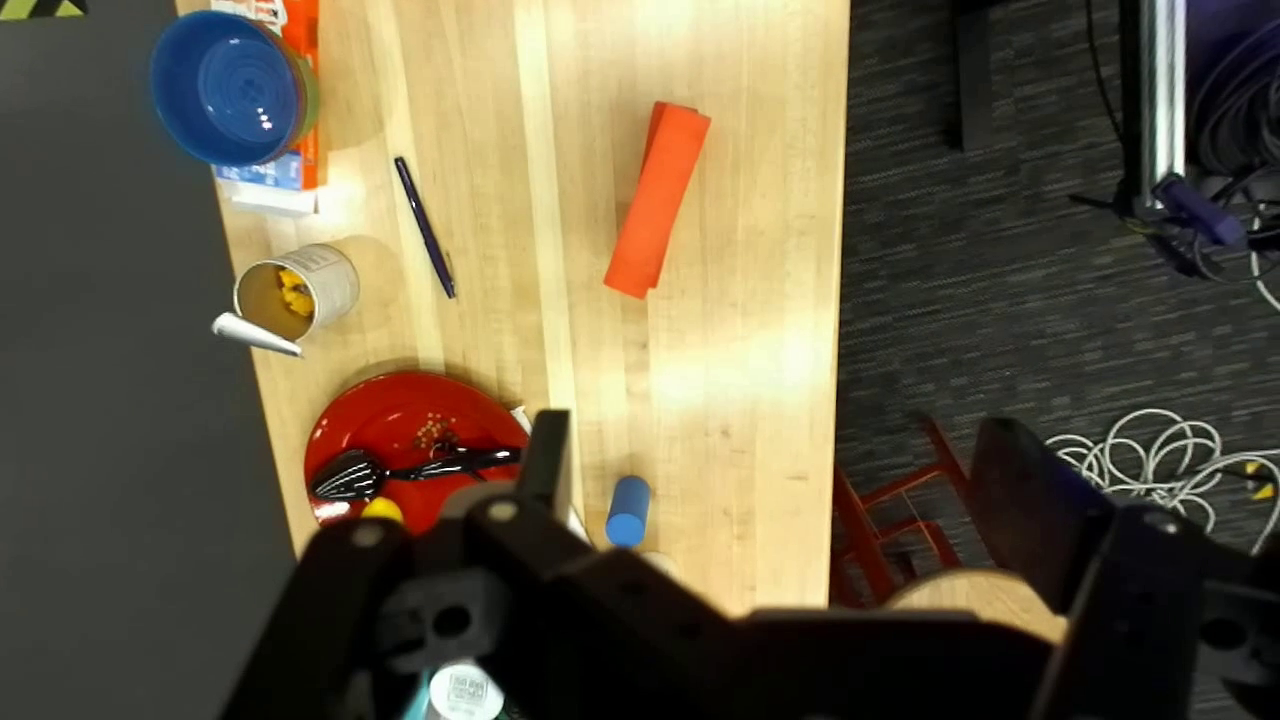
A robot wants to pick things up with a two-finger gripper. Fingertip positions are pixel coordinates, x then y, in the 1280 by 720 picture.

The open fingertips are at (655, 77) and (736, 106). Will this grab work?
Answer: No

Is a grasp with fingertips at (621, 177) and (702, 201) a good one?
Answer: Yes

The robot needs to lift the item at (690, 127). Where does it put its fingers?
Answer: [[625, 188], [691, 210]]

